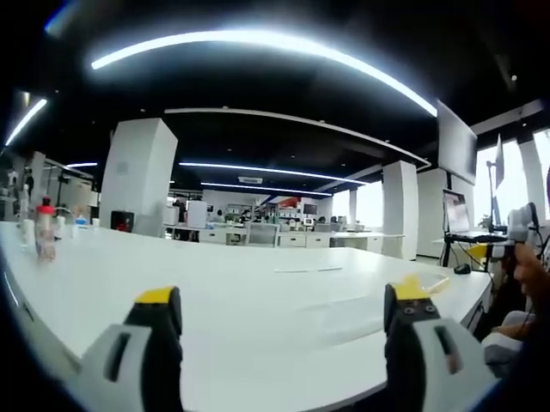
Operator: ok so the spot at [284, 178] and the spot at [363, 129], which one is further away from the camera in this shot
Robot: The spot at [284, 178].
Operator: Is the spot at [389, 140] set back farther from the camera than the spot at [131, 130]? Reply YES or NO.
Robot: YES.
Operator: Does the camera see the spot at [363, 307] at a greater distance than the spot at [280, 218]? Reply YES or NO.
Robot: NO.
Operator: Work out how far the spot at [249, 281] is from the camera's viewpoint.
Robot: 0.54 meters.
